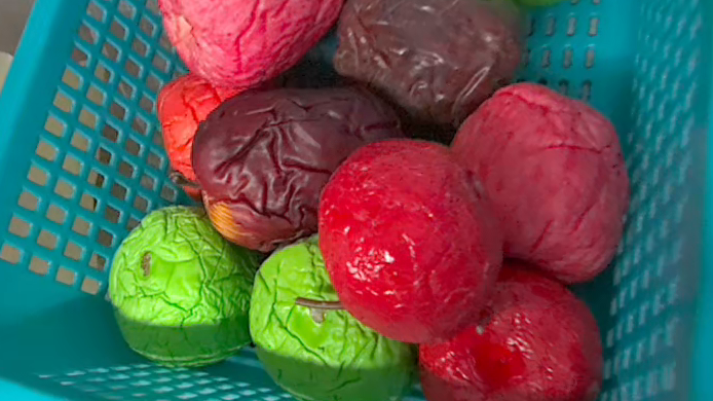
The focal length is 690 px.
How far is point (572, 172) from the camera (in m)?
0.223
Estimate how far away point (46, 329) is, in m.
0.283
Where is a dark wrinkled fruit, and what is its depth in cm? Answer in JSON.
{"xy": [276, 139], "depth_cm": 26.6}
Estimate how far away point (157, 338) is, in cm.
27.9
